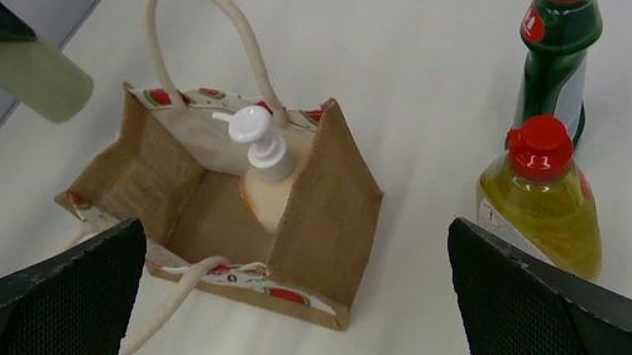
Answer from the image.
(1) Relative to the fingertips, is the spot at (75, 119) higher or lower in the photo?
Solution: Higher.
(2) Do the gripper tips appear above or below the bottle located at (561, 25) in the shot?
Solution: Below.
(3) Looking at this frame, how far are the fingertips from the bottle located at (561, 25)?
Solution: 25.8 centimeters.
